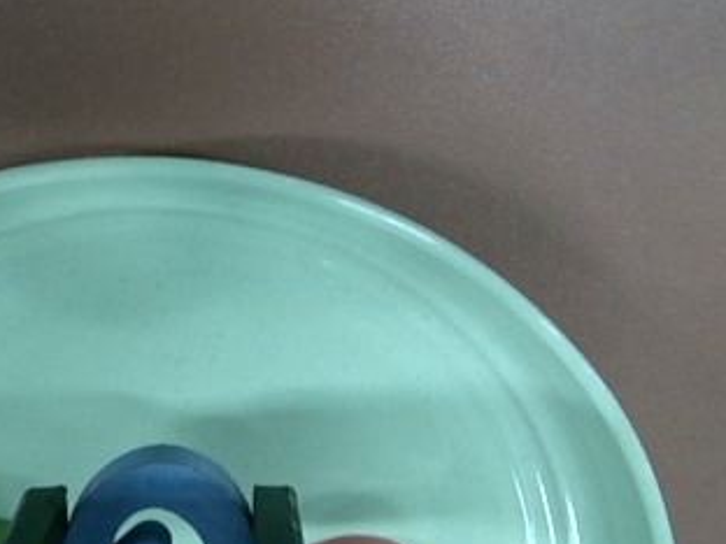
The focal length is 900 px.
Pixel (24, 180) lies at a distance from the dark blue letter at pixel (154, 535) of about 6.3 centimetres.
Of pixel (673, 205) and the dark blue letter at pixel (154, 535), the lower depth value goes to the dark blue letter at pixel (154, 535).
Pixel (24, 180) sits 14.1 centimetres from the camera.
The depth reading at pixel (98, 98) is 16.3 centimetres.
